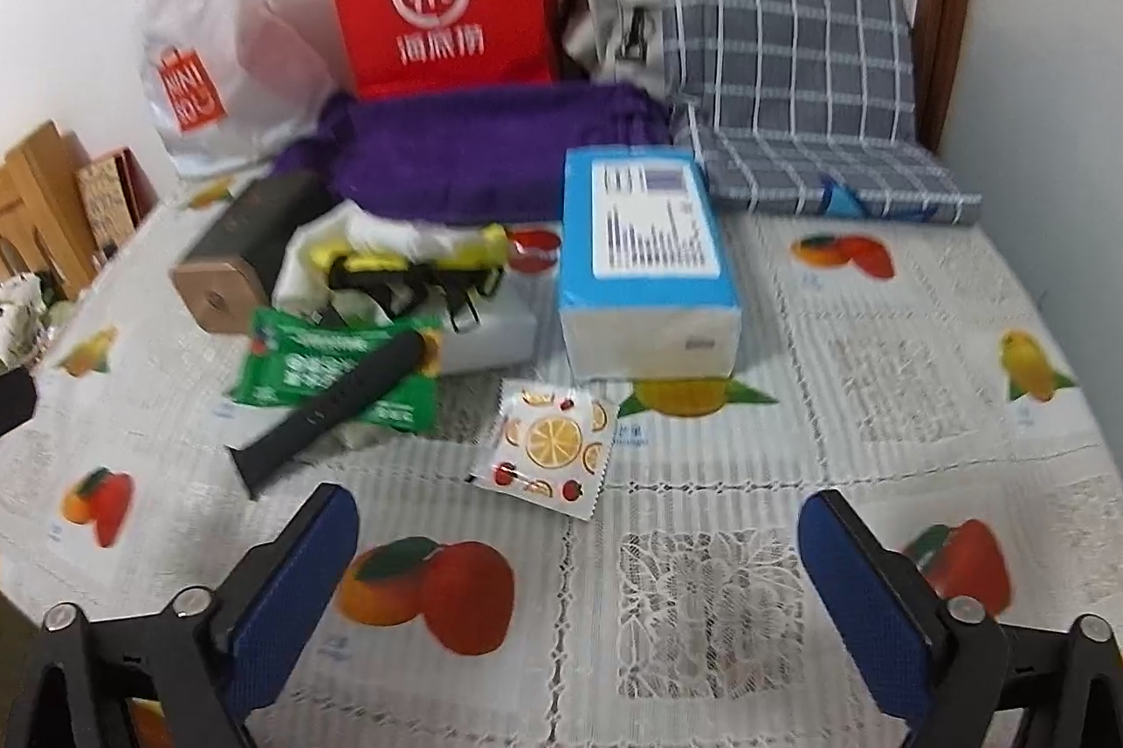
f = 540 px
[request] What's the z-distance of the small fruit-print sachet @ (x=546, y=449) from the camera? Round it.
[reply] About 10 in from the camera.
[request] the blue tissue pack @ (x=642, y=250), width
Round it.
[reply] roughly 3 in
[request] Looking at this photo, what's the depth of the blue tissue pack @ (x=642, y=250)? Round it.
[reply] Roughly 11 in from the viewpoint.
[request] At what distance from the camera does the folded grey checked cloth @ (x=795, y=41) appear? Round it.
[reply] Depth: 17 in.
